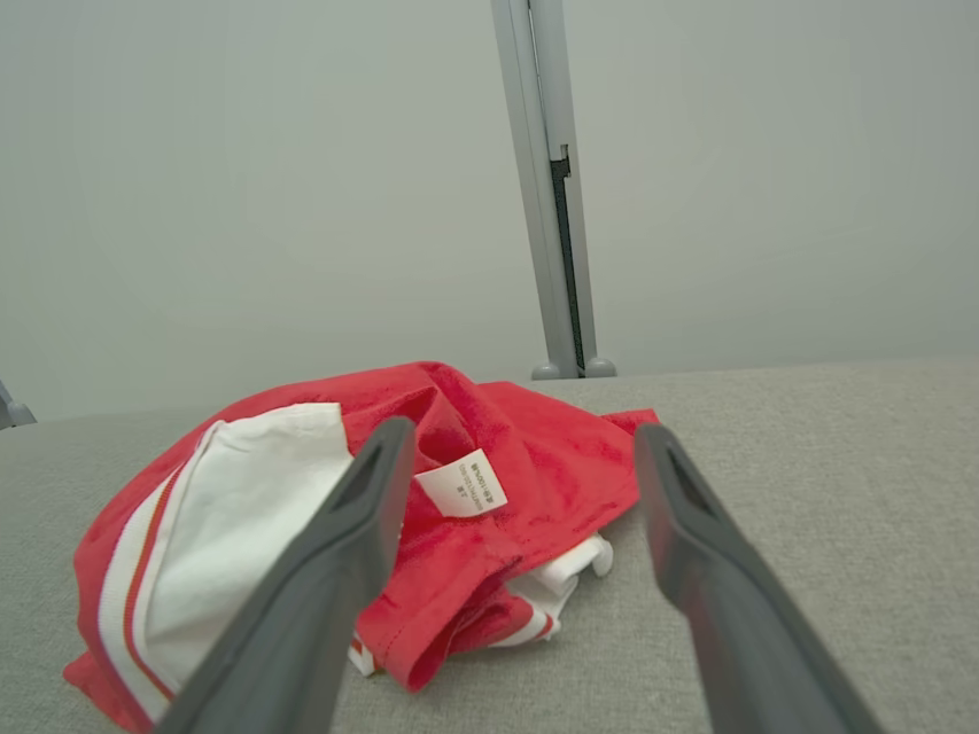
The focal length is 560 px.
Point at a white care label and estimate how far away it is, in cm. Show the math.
Pixel: (465, 489)
Opposite edges: (433, 501), (494, 476)
Size in the image = √((494 − 433)² + (501 − 476)²) = 66 px
Actual size ≈ 2.7 cm
Distance = focal length × actual size ÷ size in the image = 560 × 2.7 ÷ 66 = 22.9 cm
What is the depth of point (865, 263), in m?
0.607
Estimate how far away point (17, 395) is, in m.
0.944
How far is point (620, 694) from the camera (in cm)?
19.4
